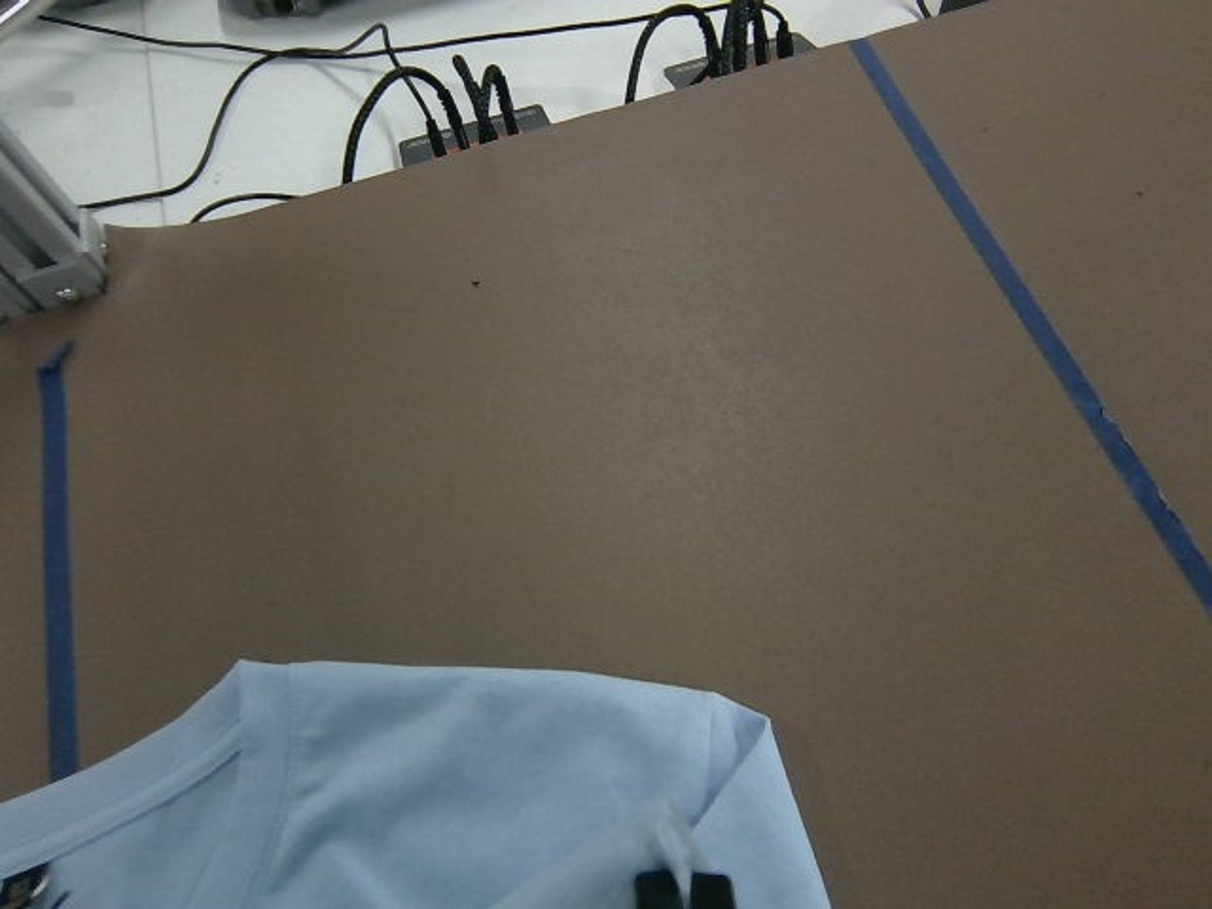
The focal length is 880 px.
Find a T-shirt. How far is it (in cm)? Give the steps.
Pixel: (317, 784)
Edge pixels: (52, 785), (786, 785)
Span in the image = 786 - 52 = 734 px
True span ~ 25.1 cm
Distance = focal length * true span / span in the image = 880 * 25.1 / 734 = 30.1 cm
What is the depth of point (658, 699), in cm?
29.9
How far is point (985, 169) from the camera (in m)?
0.40
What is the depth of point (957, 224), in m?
0.39
